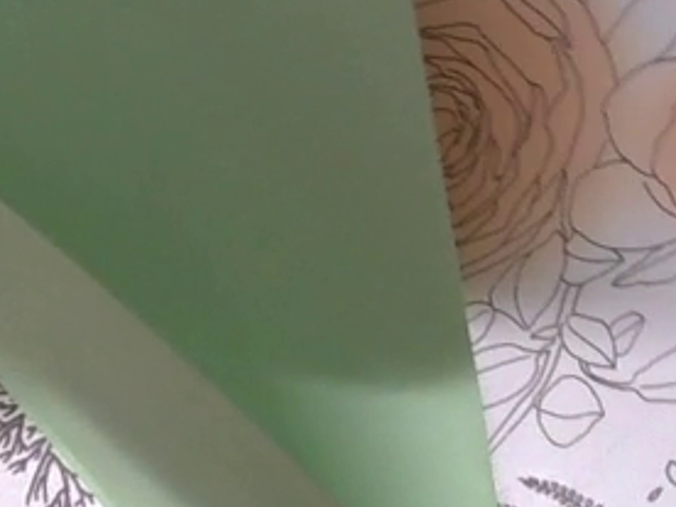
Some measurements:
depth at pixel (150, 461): 5 in
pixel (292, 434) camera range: 5 in
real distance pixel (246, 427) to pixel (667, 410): 2 in
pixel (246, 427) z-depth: 5 in
